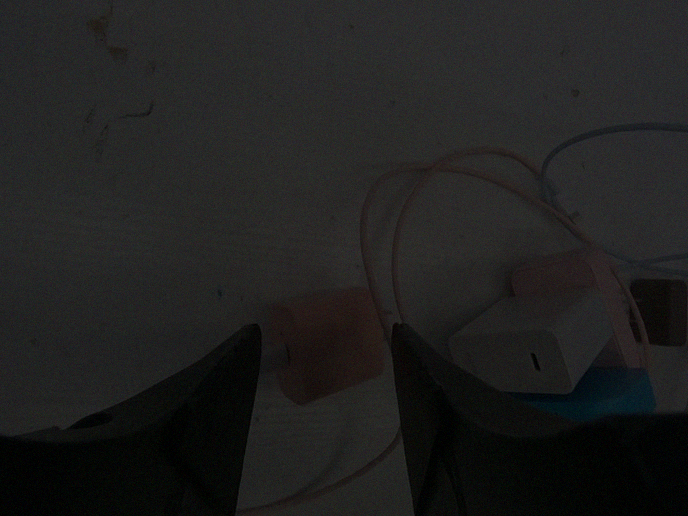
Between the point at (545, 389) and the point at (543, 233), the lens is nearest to the point at (545, 389).
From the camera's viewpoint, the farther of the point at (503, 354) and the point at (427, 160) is the point at (427, 160).
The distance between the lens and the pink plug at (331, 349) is 18 cm.
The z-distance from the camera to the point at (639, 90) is 28 cm.
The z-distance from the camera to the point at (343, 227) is 22 cm.
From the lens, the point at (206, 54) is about 20 cm away.
